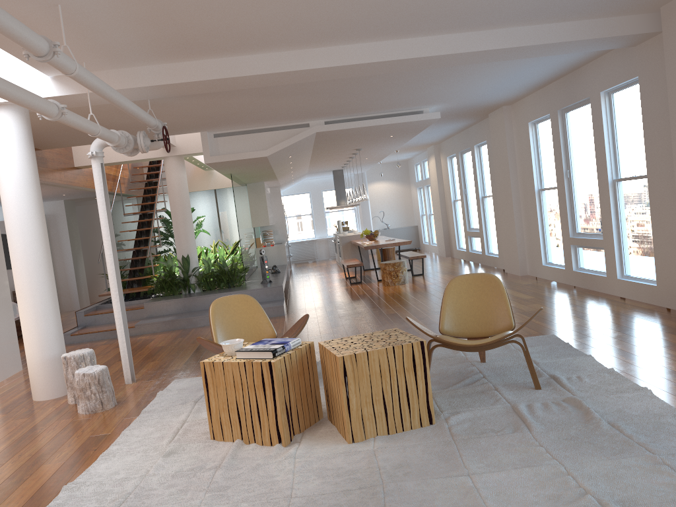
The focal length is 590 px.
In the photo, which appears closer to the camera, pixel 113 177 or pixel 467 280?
pixel 467 280

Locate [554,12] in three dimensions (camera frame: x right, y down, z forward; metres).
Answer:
(1.83, -2.04, 4.97)

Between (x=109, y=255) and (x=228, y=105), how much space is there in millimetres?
2305

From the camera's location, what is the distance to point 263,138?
8.38m

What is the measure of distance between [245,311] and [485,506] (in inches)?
119

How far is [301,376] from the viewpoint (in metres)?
3.67

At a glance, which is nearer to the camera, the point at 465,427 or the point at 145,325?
the point at 465,427

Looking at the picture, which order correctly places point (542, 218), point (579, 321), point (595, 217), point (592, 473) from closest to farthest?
1. point (592, 473)
2. point (579, 321)
3. point (595, 217)
4. point (542, 218)

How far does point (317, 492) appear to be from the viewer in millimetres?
2803

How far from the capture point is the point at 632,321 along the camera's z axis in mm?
5487

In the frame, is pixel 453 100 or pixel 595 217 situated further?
pixel 453 100

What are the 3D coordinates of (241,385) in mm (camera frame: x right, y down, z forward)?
(-579, 794, 3530)

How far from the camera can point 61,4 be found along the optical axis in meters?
3.58

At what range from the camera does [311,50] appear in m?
5.15

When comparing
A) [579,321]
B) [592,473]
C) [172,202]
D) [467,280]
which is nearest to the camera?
[592,473]

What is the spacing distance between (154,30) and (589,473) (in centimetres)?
391

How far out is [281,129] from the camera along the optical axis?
27.7 ft

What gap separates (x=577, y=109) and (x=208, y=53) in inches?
186

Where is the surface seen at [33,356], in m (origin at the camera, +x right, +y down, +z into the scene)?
(-2.71, 0.91, 5.20)

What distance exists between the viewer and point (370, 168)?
1660 cm

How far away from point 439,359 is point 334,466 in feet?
6.68

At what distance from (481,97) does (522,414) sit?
5.74 meters

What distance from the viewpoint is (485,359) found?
468 cm
